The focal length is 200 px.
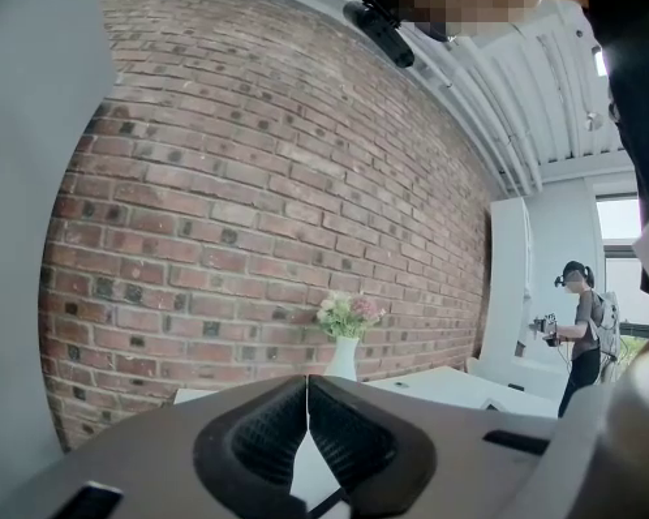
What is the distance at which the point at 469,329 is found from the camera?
1.243m

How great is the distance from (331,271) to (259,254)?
23.3 cm

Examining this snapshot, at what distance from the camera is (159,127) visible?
0.389m

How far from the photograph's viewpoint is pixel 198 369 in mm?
404

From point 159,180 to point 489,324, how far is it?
2.091m

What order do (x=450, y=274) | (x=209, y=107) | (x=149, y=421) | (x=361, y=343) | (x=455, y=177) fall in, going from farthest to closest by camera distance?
(x=455, y=177), (x=450, y=274), (x=361, y=343), (x=209, y=107), (x=149, y=421)

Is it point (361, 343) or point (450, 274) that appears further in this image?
point (450, 274)

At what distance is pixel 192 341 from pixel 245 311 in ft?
0.522

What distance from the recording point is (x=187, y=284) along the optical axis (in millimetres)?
414

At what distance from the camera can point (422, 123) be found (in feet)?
3.440

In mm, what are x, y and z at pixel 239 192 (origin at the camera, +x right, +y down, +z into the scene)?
(-226, -185, 494)

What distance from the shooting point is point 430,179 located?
3.292ft

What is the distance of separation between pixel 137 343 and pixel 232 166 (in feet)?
1.726

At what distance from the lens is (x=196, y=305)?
420mm

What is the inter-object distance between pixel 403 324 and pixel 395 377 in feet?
0.819

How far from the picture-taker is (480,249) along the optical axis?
1.367 metres

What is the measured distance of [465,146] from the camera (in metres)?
1.425

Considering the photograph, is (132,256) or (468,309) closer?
(132,256)

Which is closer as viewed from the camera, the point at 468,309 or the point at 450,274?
the point at 450,274

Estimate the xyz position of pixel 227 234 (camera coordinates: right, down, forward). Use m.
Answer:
(-0.248, -0.069, 0.473)

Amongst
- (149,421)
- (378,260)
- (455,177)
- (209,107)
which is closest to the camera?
(149,421)

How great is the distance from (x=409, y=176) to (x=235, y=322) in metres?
0.956

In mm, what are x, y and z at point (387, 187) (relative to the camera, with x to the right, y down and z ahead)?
(265, -304, 799)
